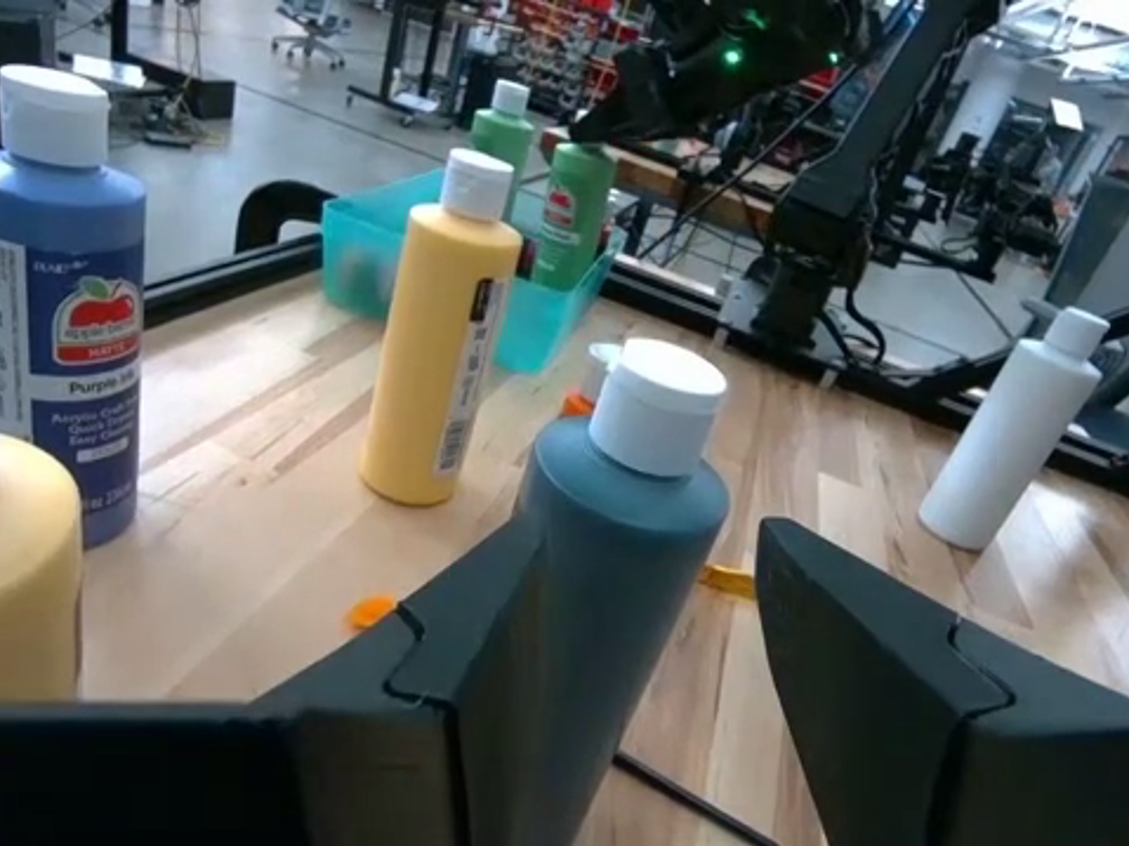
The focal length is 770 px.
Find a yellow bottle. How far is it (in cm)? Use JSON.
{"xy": [458, 258], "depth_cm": 33.0}
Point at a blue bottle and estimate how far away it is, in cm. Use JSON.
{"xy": [50, 208], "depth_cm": 23.8}
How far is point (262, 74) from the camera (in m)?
4.327
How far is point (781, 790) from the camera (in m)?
0.301
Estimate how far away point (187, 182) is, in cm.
283.8
